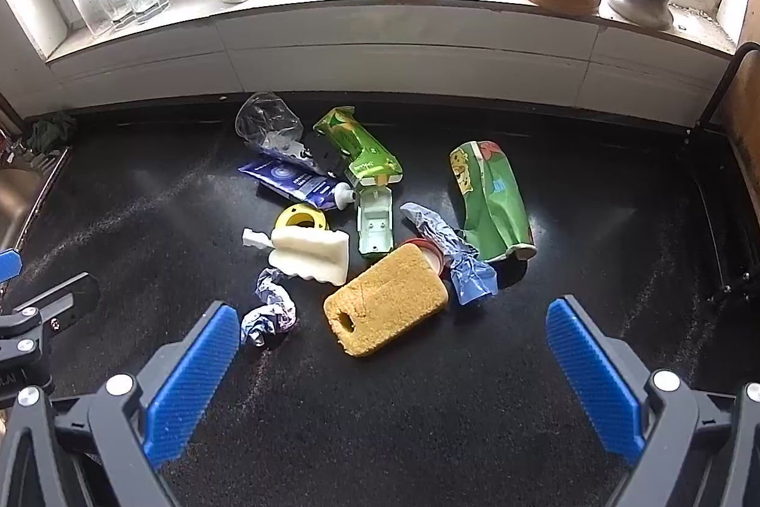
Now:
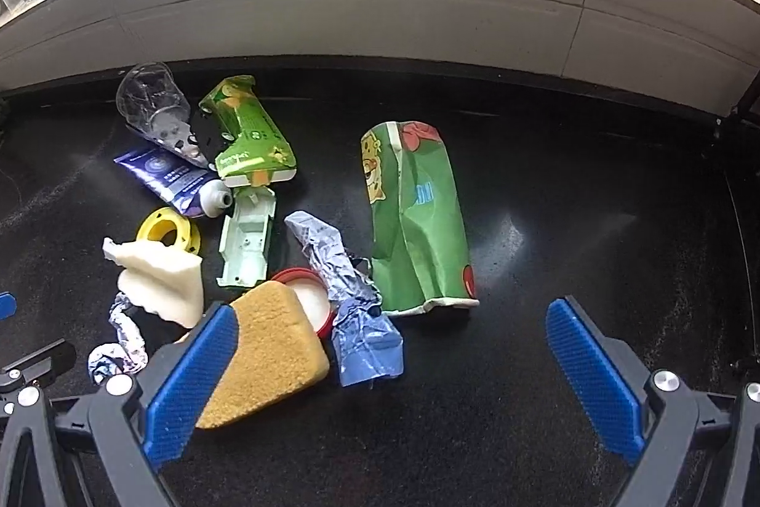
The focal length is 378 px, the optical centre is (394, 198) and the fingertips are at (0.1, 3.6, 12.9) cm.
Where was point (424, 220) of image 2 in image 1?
[502, 201]
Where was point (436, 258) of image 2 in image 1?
[512, 222]
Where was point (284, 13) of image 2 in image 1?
[382, 62]
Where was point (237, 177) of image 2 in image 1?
[368, 179]
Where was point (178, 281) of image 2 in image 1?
[332, 251]
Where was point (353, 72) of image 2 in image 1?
[432, 106]
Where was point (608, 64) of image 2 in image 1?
[606, 97]
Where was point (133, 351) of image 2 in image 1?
[288, 309]
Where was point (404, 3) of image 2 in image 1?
[472, 60]
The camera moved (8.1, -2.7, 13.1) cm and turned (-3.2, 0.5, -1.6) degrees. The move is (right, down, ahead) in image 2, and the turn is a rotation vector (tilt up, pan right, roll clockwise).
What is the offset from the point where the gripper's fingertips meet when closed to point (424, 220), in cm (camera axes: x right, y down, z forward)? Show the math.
Same point in image 1: (502, 201)
Lens distortion: small
Without the rotation = (502, 201) rotated by (3.2, -0.5, 1.6) degrees = (499, 183)
Parallax in x = 499 − 424 = 75 px
Pixels from centre = 499 − 394 = 105 px
Depth = (focal length × move right − pixels from centre × move ahead) ÷ parallax = (378 × 8.1 − 105 × 13.1) ÷ 75 = (3061.8 − 1375.5) ÷ 75 = 1686.3 ÷ 75 = 22.5 cm
Right of the camera = (x − centre x) × depth ÷ focal length = (424 − 394) × 22.5 ÷ 378 = 1.8 cm
Down from the camera = (y − centre y) × depth ÷ focal length = (220 − 198) × 22.5 ÷ 378 = 1.3 cm
From the fingertips = (right, down, depth) − fingertips = (1.8, 1.3, 22.5) − (0.1, 3.6, 12.9) = (1.7, -2.3, 9.6) cm
If I closed now, would that point be between the fingertips? no
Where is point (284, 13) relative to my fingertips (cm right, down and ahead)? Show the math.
Same point in image 1: (382, 62)
Lens distortion: too large to triangulate
Depth ≈ 28.2 cm
Right of the camera ≈ -9.4 cm
Down from the camera ≈ -15.6 cm
From the fingertips = (right, down, depth) − fingertips = (-9.4, -15.6, 28.2) − (0.1, 3.6, 12.9) = (-9.5, -19.2, 15.3) cm
If I closed now, would that point be between the fingertips? no
